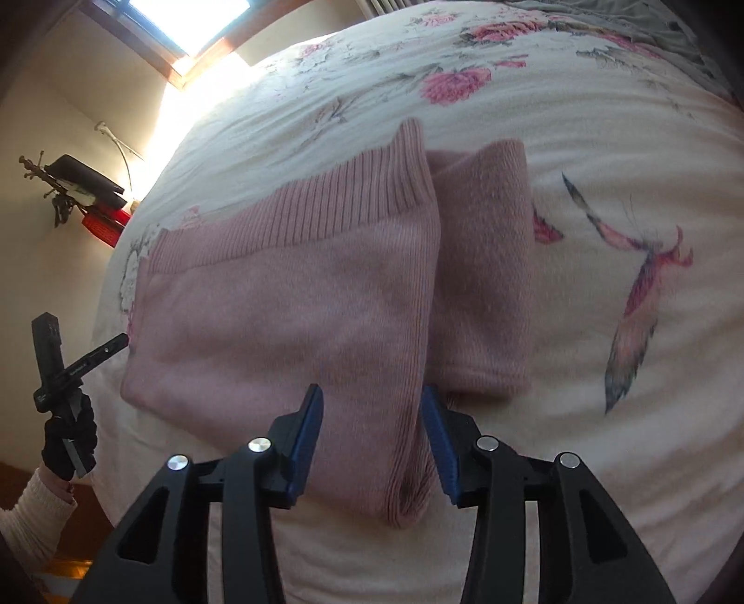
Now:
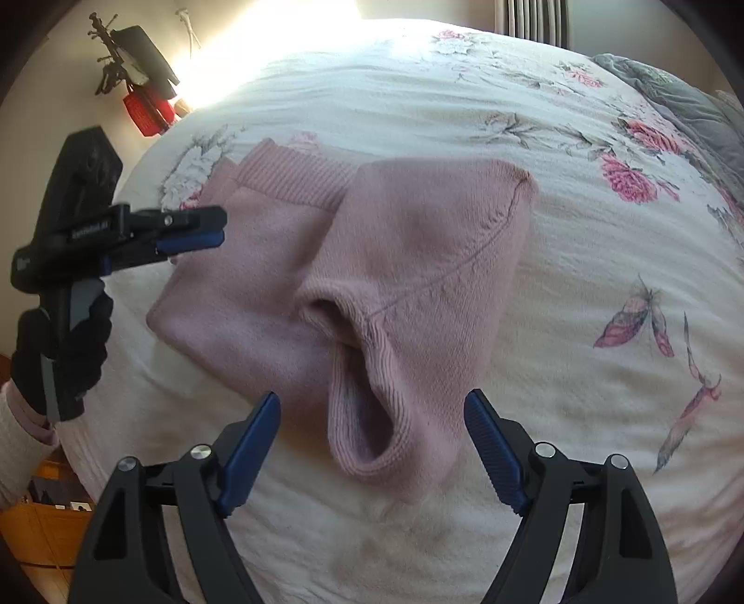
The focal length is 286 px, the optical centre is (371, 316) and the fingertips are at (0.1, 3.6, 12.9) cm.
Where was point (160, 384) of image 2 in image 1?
[146, 442]
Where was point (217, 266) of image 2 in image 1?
[150, 341]
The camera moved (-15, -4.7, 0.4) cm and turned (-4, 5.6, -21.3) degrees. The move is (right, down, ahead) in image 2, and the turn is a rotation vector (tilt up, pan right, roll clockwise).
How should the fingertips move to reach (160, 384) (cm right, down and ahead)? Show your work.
In image 1: (146, 442)
Lens distortion: too large to triangulate
Estimated depth ~ 24.7 cm
Right of the camera ~ -23.4 cm
Down from the camera ~ 7.5 cm
From the fingertips = (right, down, depth) - fingertips = (-23.4, 7.5, 24.7) - (0.1, 3.6, 12.9) = (-23.5, 3.9, 11.8) cm
Between the fingers? no
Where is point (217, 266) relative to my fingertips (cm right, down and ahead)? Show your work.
In image 1: (150, 341)
Lens distortion: too large to triangulate
Estimated depth ~ 27.3 cm
Right of the camera ~ -16.6 cm
Down from the camera ~ -5.3 cm
From the fingertips = (right, down, depth) - fingertips = (-16.6, -5.3, 27.3) - (0.1, 3.6, 12.9) = (-16.7, -8.9, 14.4) cm
Between the fingers? no
